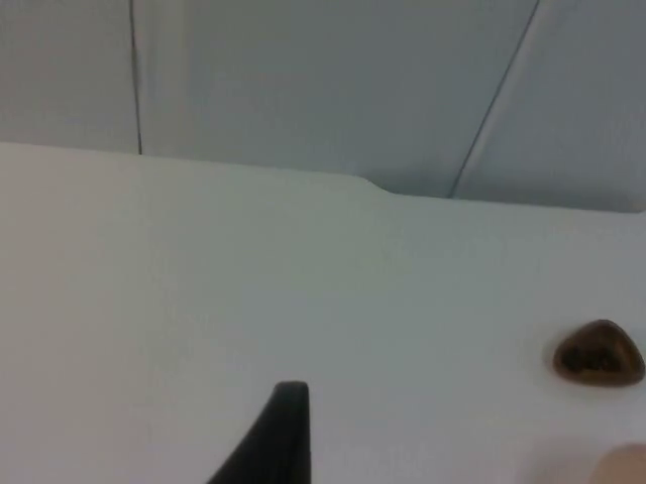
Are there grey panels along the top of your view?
Yes, there are
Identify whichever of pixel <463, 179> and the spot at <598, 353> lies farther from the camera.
Pixel <463, 179>
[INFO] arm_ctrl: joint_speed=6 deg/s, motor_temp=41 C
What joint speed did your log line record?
The log line recorded a joint speed of 6 deg/s.
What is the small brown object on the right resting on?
A white surface
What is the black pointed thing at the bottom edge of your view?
Probably part of your gripper
